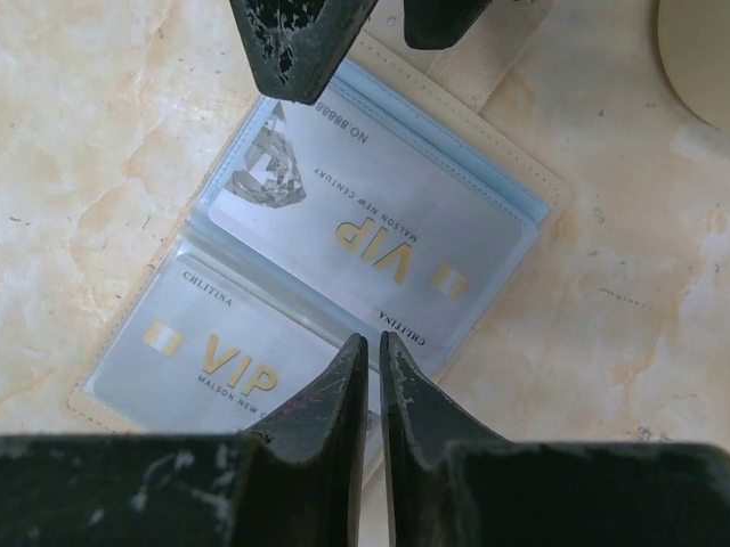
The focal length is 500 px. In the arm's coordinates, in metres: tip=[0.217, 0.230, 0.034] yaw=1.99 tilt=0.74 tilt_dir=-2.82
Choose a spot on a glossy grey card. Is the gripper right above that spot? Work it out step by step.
Glossy grey card: pixel (355, 210)
Spot straight below the gripper: (370, 331)
Error right in the image ≈ -0.005 m
Error up in the image ≈ 0.040 m
Image right, in the arm's axes = (cos(yaw), sin(yaw)) = (cos(1.99), sin(1.99)) = (-0.407, 0.913)
Image up, in the arm's axes = (-sin(yaw), cos(yaw)) = (-0.913, -0.407)
Move = error right × image right + error up × image up = -0.005 × (-0.407, 0.913) + 0.040 × (-0.913, -0.407) = (-0.034, -0.021) m
New position = tip + move = (0.217, 0.230) + (-0.034, -0.021) = (0.183, 0.209) m
Distance to move = √((-0.034)² + (-0.021)²) = 0.040 m
Lined up (within 0.02 m)? 0.040 ≥ 0.02, so no
